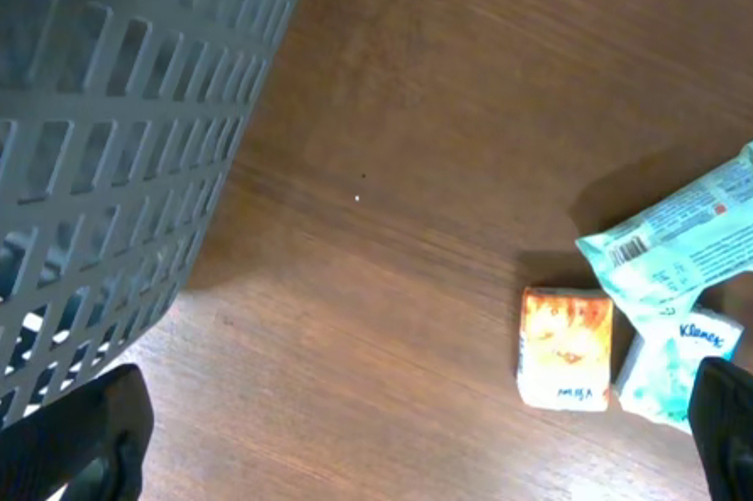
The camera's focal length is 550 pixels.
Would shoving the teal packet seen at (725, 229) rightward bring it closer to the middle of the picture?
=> No
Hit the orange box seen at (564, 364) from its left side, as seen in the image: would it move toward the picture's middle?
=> No
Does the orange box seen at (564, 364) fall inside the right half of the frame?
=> Yes
